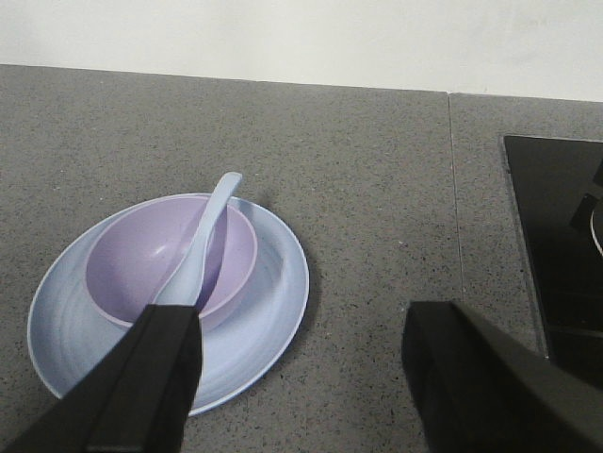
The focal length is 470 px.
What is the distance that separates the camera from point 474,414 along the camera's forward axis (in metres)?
0.079

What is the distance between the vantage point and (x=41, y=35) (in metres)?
0.717

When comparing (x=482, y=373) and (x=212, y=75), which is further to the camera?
(x=212, y=75)

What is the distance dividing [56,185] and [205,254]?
0.819 ft

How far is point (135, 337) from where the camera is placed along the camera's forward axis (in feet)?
0.310

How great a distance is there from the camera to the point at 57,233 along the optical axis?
0.478 metres

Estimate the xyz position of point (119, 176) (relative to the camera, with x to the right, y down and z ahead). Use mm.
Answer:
(-211, -43, 543)

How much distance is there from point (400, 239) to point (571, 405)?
391 millimetres

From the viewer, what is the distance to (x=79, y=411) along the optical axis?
0.247 ft

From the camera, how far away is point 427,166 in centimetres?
53.9

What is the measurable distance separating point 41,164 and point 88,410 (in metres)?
0.569

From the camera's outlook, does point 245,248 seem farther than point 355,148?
No

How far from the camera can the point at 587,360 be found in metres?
0.356

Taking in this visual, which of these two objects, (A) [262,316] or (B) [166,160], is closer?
(A) [262,316]

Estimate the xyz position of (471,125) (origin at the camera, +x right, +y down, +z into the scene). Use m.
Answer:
(0.216, -0.112, 0.594)

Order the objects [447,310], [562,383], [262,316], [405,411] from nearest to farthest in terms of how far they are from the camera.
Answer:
[562,383], [447,310], [405,411], [262,316]

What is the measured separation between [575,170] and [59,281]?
1.751 feet

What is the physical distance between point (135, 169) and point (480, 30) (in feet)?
1.512

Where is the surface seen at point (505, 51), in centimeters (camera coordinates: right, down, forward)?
(26.3, -20.9, 60.5)

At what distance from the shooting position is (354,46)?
63.7cm

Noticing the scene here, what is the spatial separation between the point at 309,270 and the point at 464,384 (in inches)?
13.72

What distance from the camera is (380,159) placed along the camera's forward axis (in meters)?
0.550

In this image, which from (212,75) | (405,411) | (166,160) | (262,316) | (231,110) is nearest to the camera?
(405,411)
